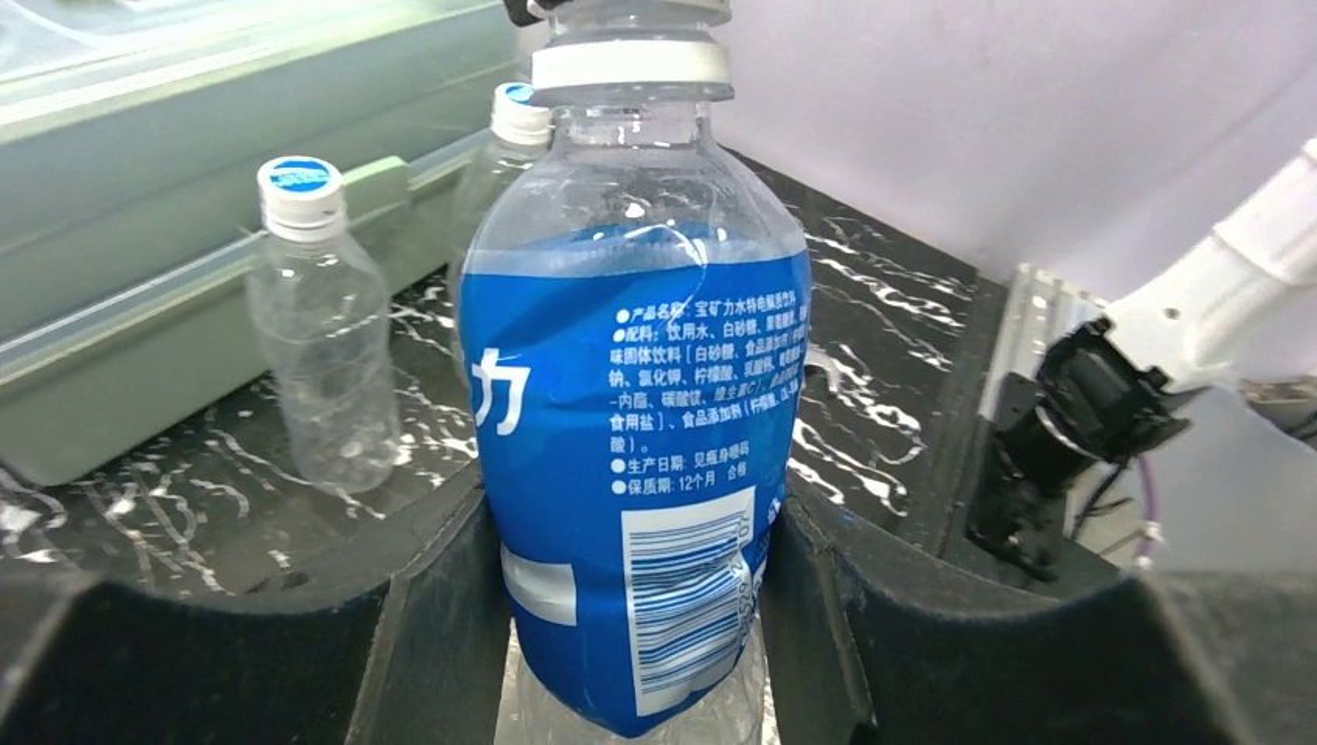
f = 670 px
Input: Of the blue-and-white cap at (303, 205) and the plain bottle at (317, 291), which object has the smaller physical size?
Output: The blue-and-white cap.
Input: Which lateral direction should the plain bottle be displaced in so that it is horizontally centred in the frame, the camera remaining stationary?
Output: Right.
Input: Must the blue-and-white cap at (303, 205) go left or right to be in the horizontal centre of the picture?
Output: Right.
